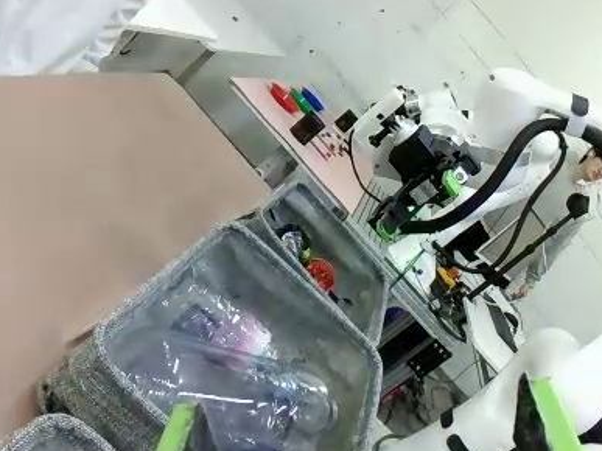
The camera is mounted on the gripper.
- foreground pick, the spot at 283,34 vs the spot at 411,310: spot at 411,310
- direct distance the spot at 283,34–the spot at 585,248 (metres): 2.2
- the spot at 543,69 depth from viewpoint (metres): 3.1
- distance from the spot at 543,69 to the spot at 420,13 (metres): 0.8
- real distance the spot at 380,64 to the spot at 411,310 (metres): 1.9
